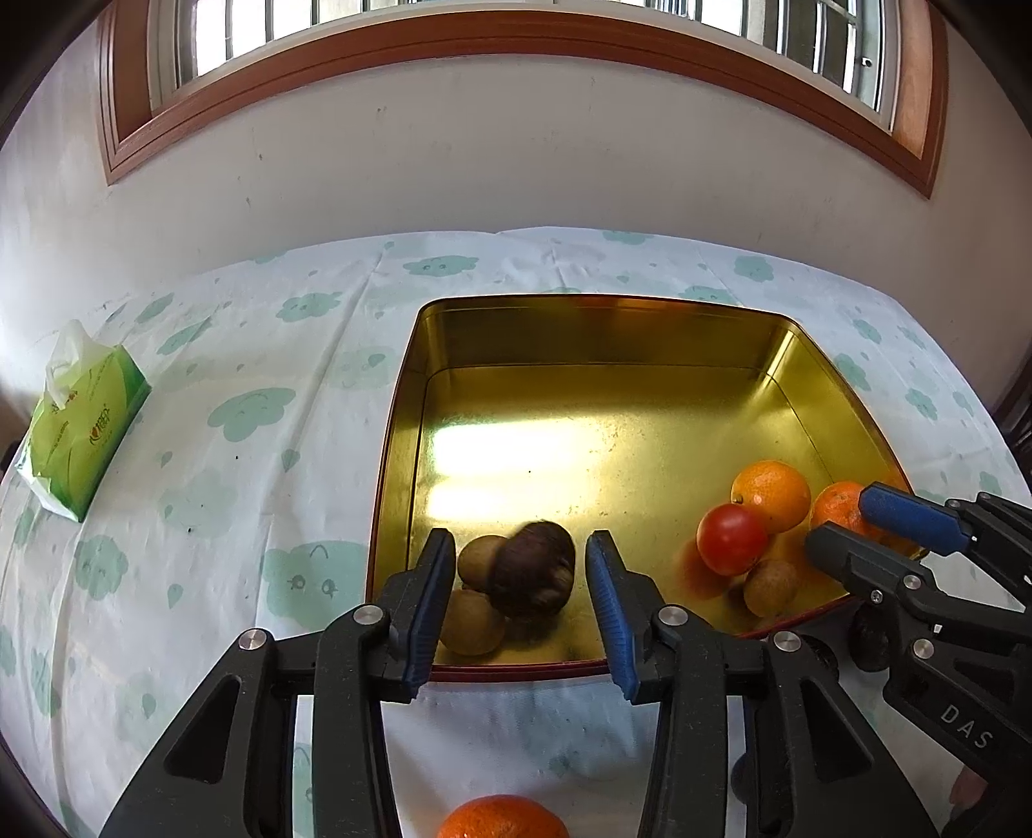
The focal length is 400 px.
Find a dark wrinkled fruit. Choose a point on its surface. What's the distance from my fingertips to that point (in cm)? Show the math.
Where the fingertips would meet: at (518, 539), depth ≈ 13.1 cm
Dark wrinkled fruit: at (532, 568), depth ≈ 12.5 cm
Ahead = object depth - fingertip depth = 12.5 - 13.1 = -0.6 cm
Right of the fingertips ≈ 0.5 cm
Down from the fingertips ≈ 0.9 cm
Straight-line distance = √(ahead² + right² + down²) = √((-0.6)² + 0.5² + 0.9²) = 1.2 cm
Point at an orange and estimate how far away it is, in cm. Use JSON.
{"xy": [768, 487], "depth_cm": 14.9}
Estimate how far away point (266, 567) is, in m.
0.15
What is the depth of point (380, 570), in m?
0.11
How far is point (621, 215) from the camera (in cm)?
48.6
